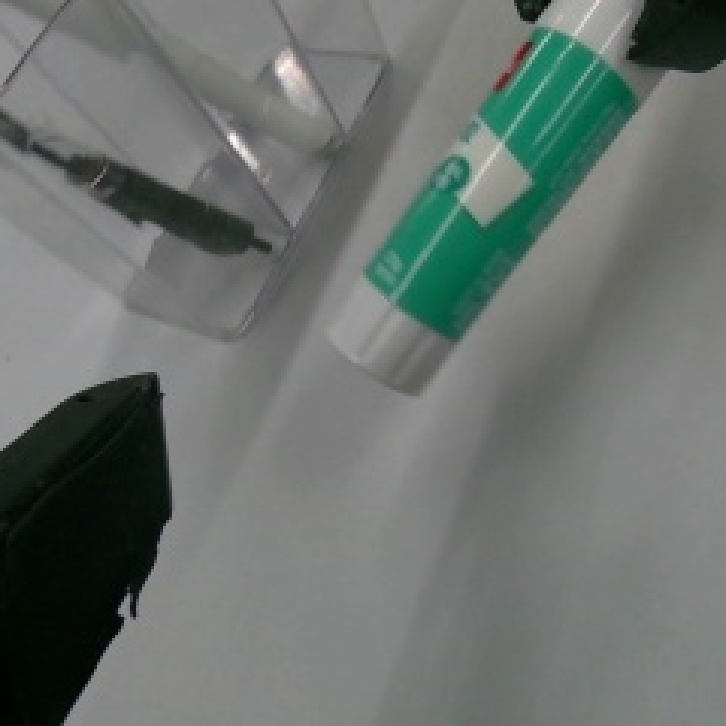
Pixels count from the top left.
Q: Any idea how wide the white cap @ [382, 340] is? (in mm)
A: Around 13 mm
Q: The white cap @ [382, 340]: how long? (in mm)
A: Around 22 mm
